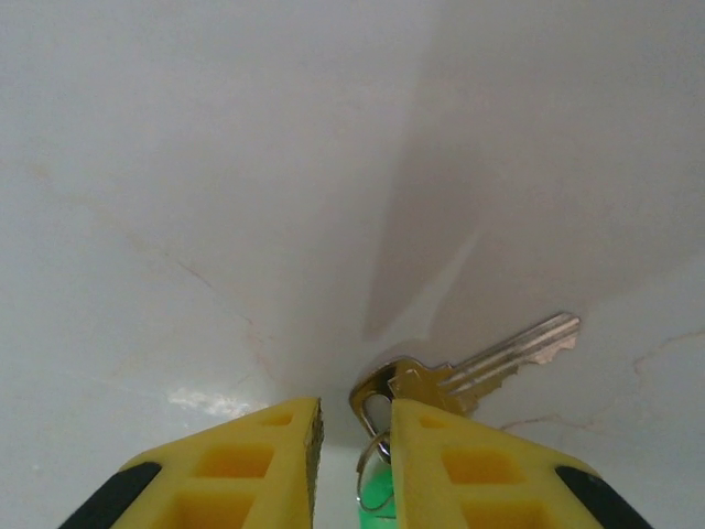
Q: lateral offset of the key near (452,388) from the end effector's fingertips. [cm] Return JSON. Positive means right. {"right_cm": 2}
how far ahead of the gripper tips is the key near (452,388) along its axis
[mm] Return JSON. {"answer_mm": 6}
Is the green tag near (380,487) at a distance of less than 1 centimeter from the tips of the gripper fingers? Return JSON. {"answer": false}
